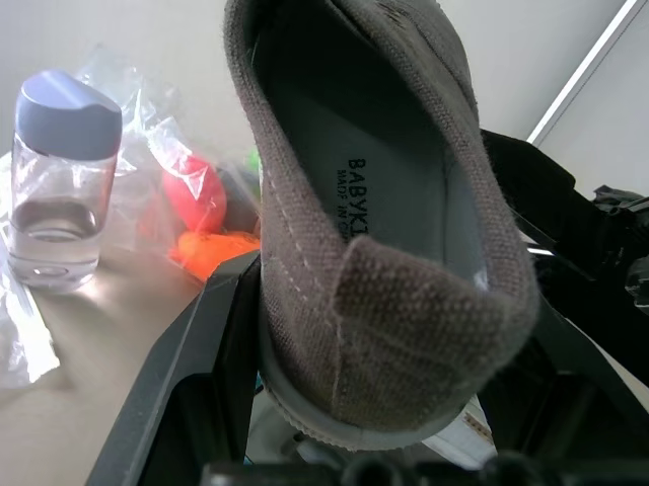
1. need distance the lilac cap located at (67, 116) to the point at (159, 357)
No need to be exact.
26 cm
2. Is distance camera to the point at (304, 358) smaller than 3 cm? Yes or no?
no
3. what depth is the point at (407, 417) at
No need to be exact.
6 cm
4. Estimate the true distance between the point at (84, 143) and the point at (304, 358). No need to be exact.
27 cm
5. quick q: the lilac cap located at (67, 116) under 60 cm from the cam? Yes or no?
yes
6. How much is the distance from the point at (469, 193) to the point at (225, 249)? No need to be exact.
30 cm
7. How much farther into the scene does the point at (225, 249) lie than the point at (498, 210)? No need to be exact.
29 cm
